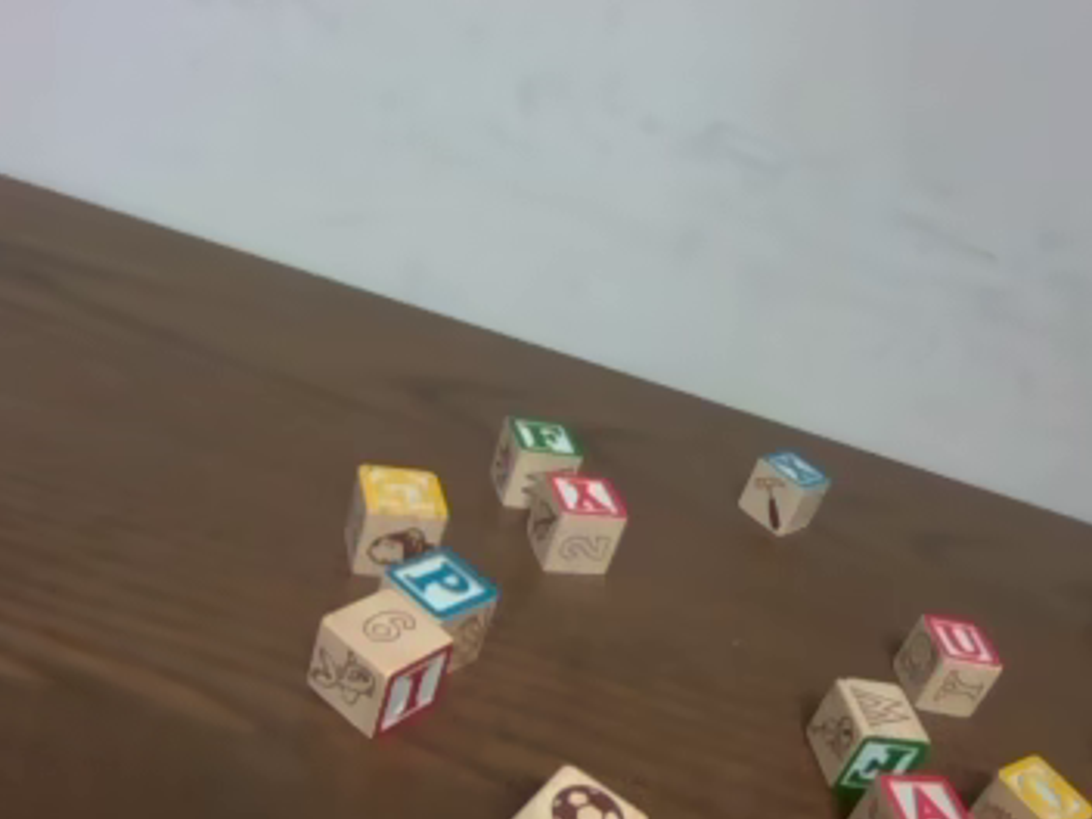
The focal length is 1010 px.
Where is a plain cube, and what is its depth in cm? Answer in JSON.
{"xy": [380, 662], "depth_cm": 30.0}
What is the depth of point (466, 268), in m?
0.582
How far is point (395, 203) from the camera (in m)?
0.561
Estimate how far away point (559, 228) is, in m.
0.571
